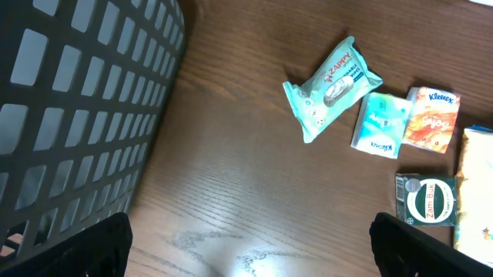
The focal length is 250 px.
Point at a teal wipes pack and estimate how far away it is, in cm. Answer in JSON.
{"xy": [343, 81], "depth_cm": 29.6}
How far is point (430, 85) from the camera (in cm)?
32.4
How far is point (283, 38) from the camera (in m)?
0.337
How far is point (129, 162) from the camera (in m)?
0.288
